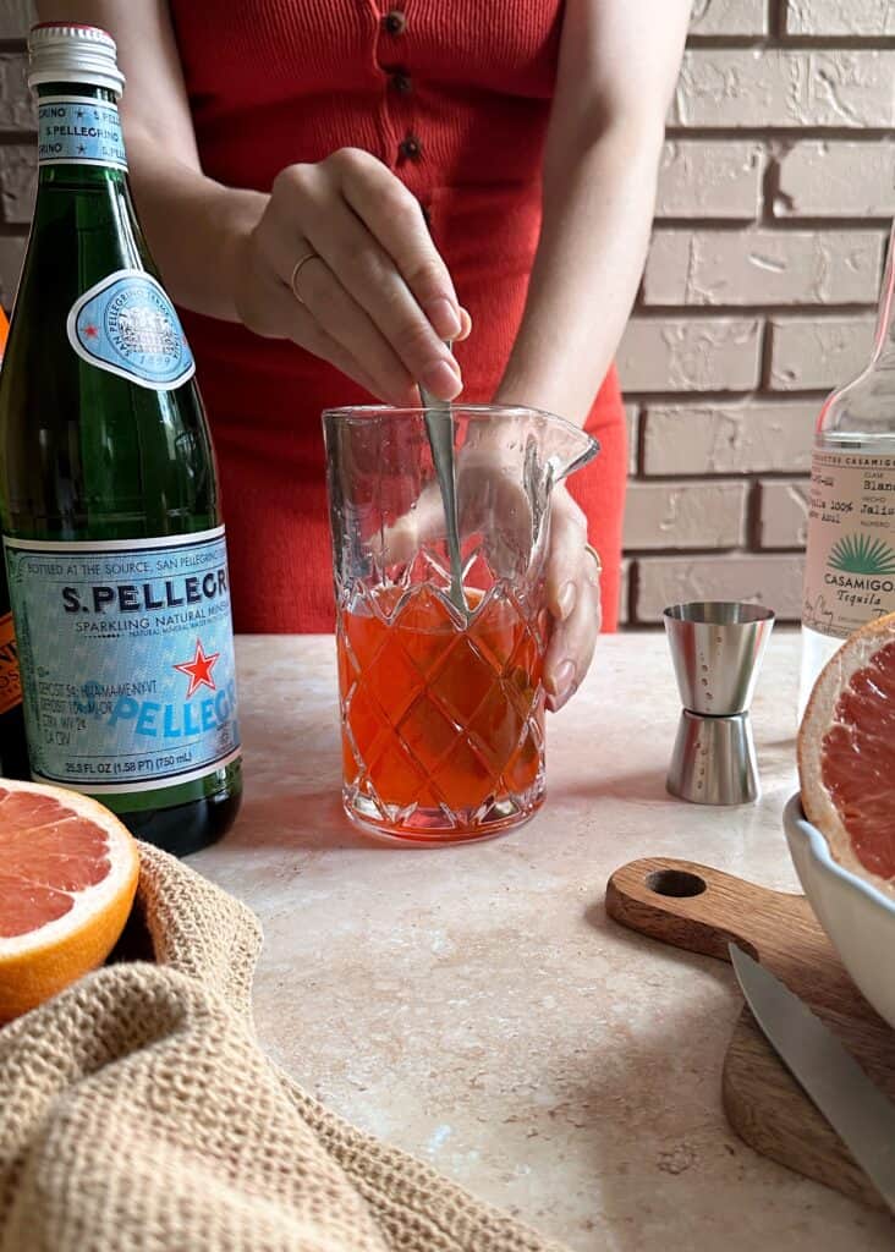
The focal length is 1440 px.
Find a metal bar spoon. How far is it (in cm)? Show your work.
Pixel: (448, 483)
Opposite edges: (448, 344), (465, 619)
Size in the image = √((465 − 448)² + (619 − 344)²) = 276 px
Physical size ≈ 9.6 cm
Distance = focal length × physical size ÷ size in the image = 1440 × 9.6 ÷ 276 = 50.1 cm
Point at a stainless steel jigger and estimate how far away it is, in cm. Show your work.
Pixel: (715, 697)
Opposite edges: (713, 802), (718, 600)
Size in the image = √((718 − 713)² + (802 − 600)²) = 202 px
Physical size ≈ 7.7 cm
Distance = focal length × physical size ÷ size in the image = 1440 × 7.7 ÷ 202 = 54.9 cm
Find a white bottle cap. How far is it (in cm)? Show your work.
Pixel: (72, 56)
Opposite edges: (28, 45), (122, 73)
Size in the image = √((122 − 28)² + (73 − 45)²) = 98 px
Physical size ≈ 3.2 cm
Distance = focal length × physical size ÷ size in the image = 1440 × 3.2 ÷ 98 = 47.0 cm
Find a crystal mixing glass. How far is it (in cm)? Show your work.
Pixel: (413, 631)
Opposite edges: (435, 841), (459, 406)
Size in the image = √((459 − 435)² + (841 − 406)²) = 436 px
Physical size ≈ 15.7 cm
Distance = focal length × physical size ÷ size in the image = 1440 × 15.7 ÷ 436 = 51.9 cm
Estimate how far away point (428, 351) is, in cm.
52.4
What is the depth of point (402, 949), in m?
0.450
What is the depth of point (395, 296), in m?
0.534
